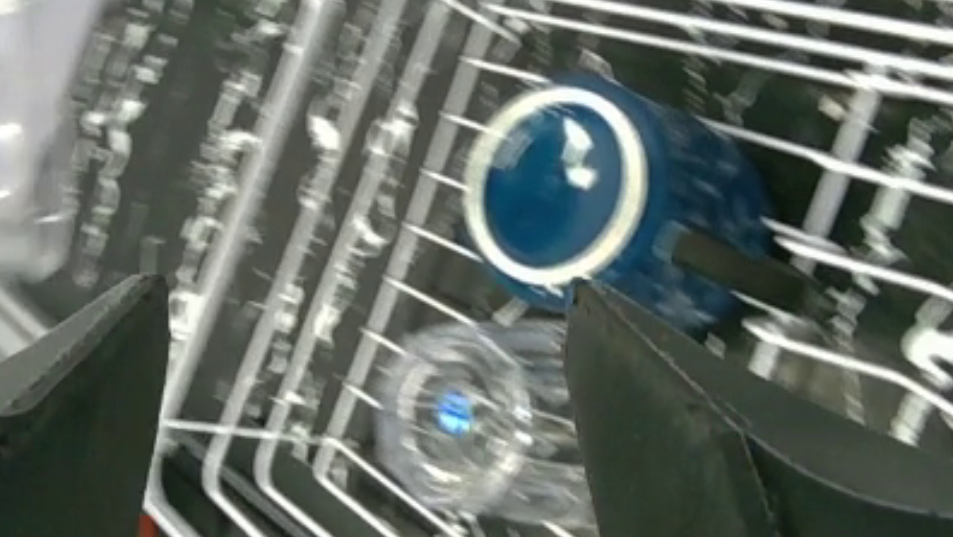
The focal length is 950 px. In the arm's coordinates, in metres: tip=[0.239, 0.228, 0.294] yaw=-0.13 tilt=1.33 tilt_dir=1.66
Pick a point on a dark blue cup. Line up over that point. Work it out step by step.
Dark blue cup: at (566, 181)
Going straight down, the gripper lands at: (866, 438)
Offset right in the picture ≈ -0.052 m
Offset up in the picture ≈ 0.083 m
Picture right, in the arm's axes = (cos(yaw), sin(yaw)) = (cos(-0.13), sin(-0.13)) = (0.992, -0.130)
Picture up, in the arm's axes = (-sin(yaw), cos(yaw)) = (0.130, 0.992)
Move = offset right · picture right + offset up · picture up = -0.052 · (0.992, -0.130) + 0.083 · (0.130, 0.992) = (-0.041, 0.089) m
New position = tip + move = (0.239, 0.228) + (-0.041, 0.089) = (0.198, 0.317) m
Distance to move = √((-0.041)² + 0.089²) = 0.098 m
Lined up before moving (within 0.02 m)? 0.098 ≥ 0.02, so no
